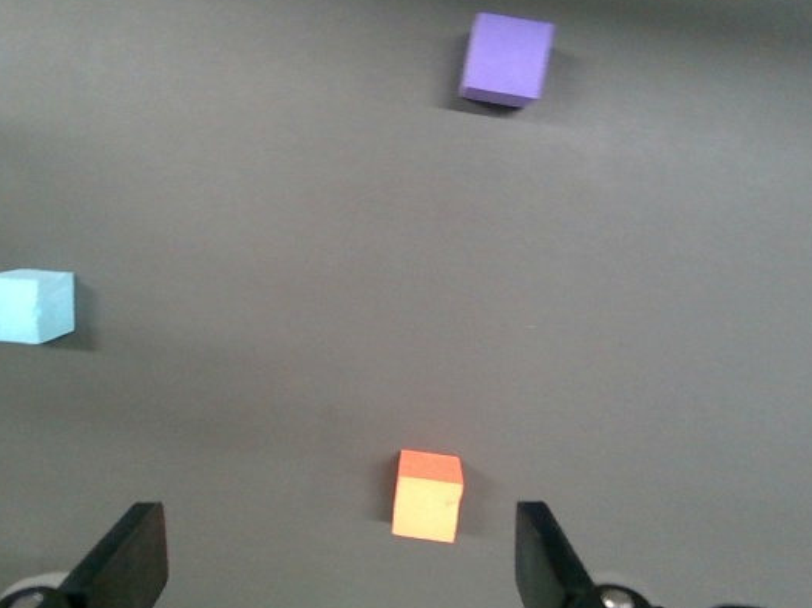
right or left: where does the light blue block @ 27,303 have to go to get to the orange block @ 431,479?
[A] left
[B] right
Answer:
[B] right
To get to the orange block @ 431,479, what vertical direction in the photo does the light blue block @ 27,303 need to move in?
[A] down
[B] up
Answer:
[A] down
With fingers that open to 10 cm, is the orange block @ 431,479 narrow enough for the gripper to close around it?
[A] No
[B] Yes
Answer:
[B] Yes
